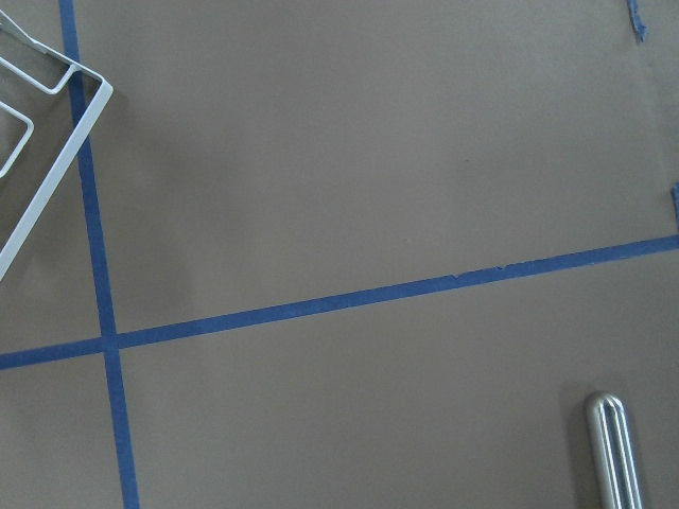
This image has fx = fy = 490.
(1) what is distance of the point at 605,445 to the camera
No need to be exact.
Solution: Around 32 centimetres.
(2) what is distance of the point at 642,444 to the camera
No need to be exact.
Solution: Around 33 centimetres.
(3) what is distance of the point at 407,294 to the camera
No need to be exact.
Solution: Around 33 centimetres.
